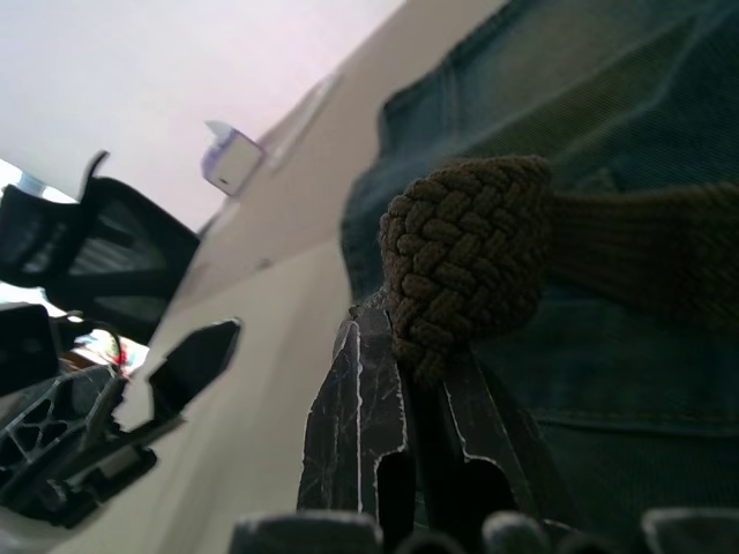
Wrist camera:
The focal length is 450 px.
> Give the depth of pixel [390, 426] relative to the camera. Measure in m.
0.060 metres
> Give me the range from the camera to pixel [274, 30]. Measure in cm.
83.3 centimetres
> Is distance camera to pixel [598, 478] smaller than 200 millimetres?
yes
